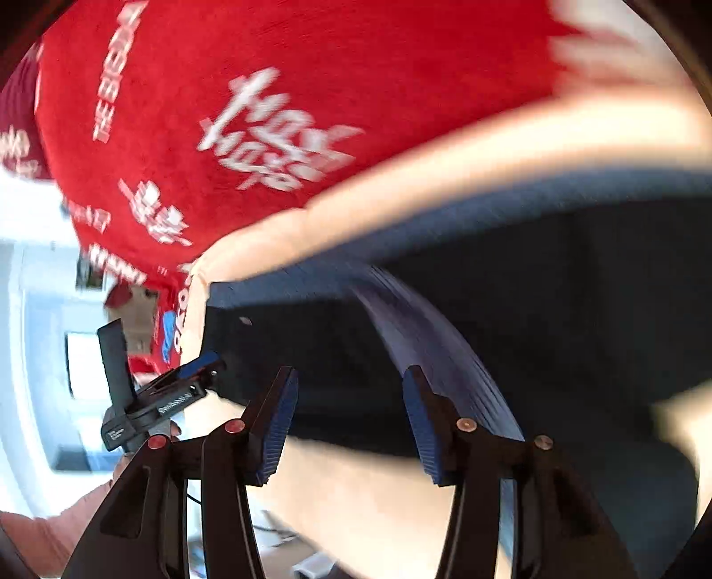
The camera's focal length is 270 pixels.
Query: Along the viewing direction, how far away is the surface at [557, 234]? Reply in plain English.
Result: Seen from the camera, the surface at [557, 234] lies at a depth of 13.2 centimeters.
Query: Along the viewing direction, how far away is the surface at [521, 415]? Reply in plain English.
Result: Seen from the camera, the surface at [521, 415] lies at a depth of 13.9 centimeters.
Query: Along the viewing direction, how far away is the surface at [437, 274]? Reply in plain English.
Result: Seen from the camera, the surface at [437, 274] lies at a depth of 19.1 centimeters.
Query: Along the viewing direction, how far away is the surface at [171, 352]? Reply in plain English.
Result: Seen from the camera, the surface at [171, 352] lies at a depth of 80.4 centimeters.
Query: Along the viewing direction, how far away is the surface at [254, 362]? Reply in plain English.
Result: Seen from the camera, the surface at [254, 362] lies at a depth of 33.6 centimeters.
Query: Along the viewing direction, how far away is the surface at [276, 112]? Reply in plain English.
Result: Seen from the camera, the surface at [276, 112] lies at a depth of 21.8 centimeters.
